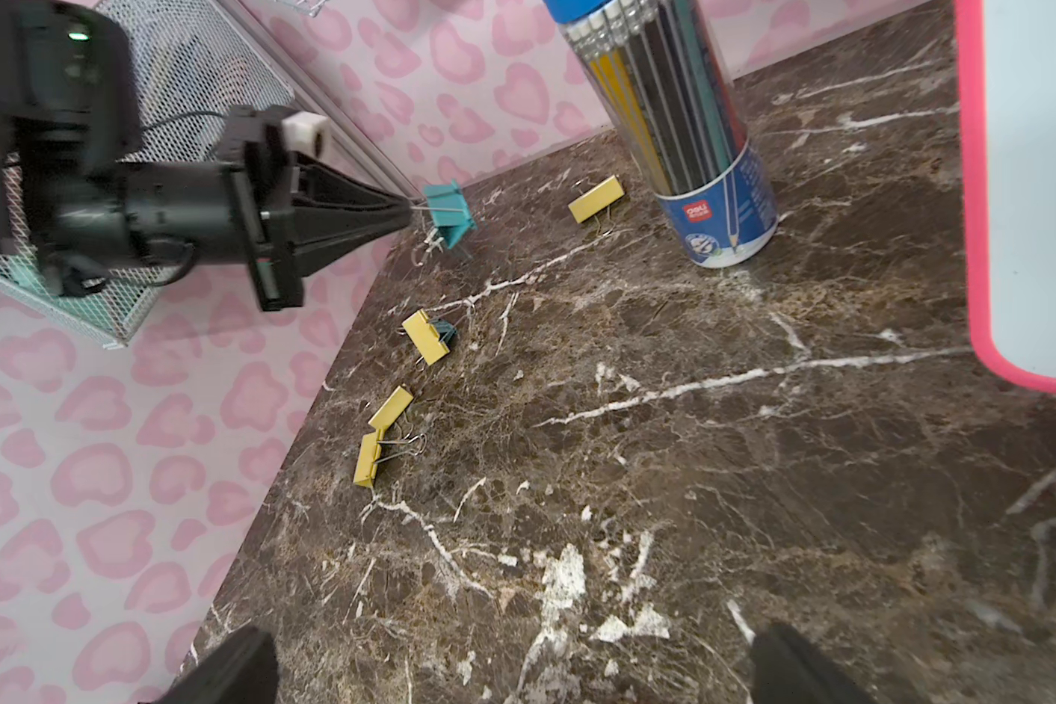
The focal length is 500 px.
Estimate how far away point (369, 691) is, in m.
0.381
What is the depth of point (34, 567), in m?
0.529
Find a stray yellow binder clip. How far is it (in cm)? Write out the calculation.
Position in the image: (373, 437)
Opposite edges: (362, 486), (374, 429)
Size in the image = sqrt((374 - 362)^2 + (486 - 429)^2) = 58 px
True size: about 5.5 cm
Distance = focal length * true size / size in the image = 500 * 5.5 / 58 = 47.4 cm
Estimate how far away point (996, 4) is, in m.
0.137
